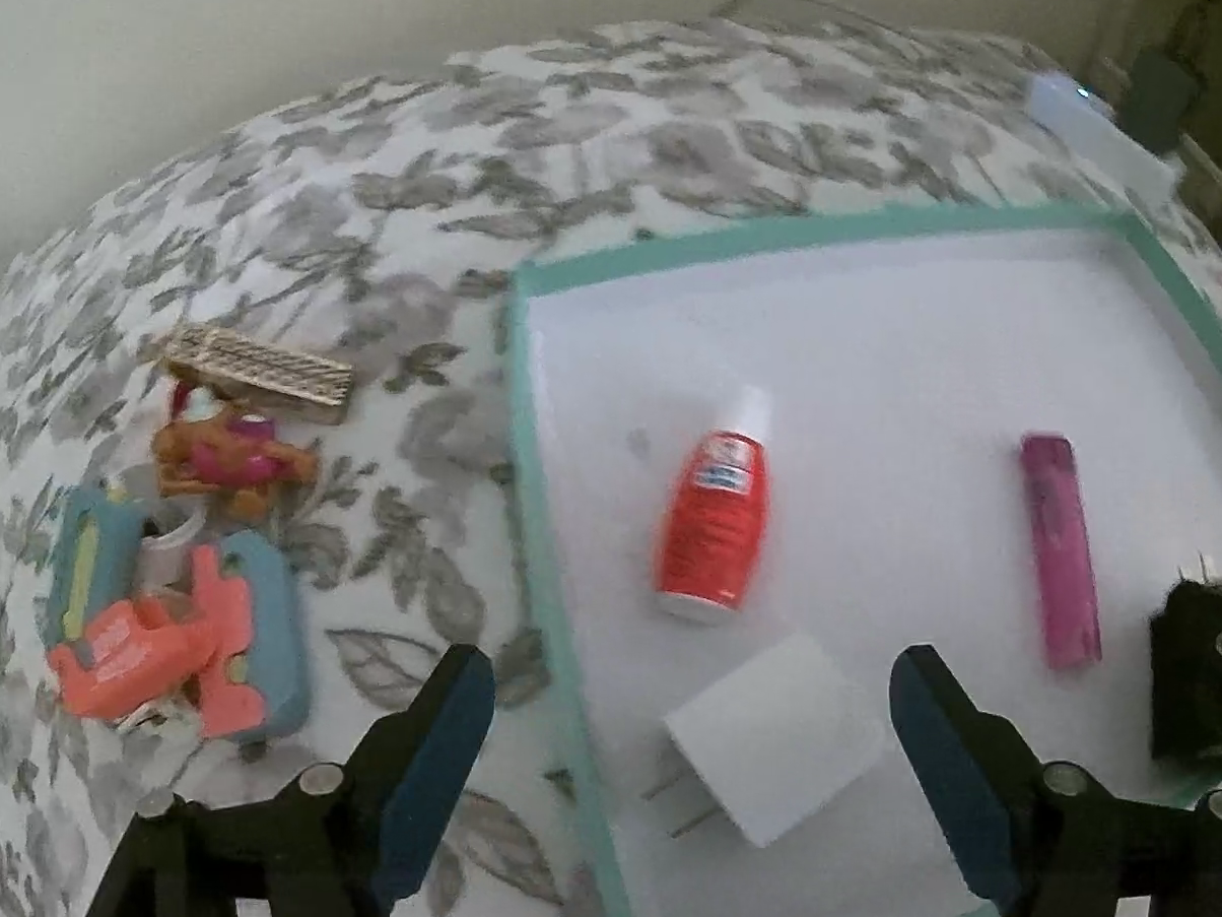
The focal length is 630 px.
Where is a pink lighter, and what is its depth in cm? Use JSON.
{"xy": [1060, 548], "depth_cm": 17.5}
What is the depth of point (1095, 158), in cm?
29.5
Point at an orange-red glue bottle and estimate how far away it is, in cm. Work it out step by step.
Position in the image: (711, 525)
Endpoints: (673, 490), (768, 516)
Span in pixels = sqrt((768 - 673)**2 + (516 - 490)**2) = 98 px
True span ~ 2.8 cm
Depth = focal length * true span / span in pixels = 630 * 2.8 / 98 = 18.0 cm
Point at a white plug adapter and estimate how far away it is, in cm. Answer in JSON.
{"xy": [777, 735], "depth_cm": 13.9}
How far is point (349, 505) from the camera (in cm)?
20.1
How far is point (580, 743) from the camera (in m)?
0.144
